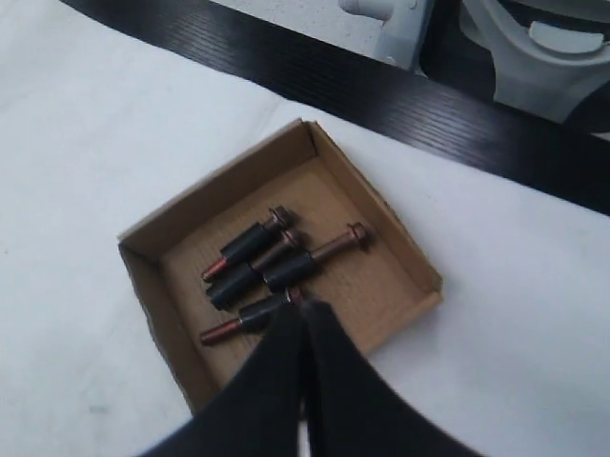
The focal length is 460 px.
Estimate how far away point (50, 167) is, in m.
0.398
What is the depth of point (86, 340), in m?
0.331
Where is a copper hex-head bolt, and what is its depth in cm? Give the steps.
Pixel: (253, 240)
Endpoints: (204, 280), (288, 211)
Size in the image = √((288 - 204)² + (280 - 211)²) = 109 px
Real size ≈ 7.4 cm
Depth = focal length · real size / size in the image = 460 · 7.4 / 109 = 31.2 cm
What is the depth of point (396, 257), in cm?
30.6
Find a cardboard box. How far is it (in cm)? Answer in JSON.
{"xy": [377, 289], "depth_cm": 30.0}
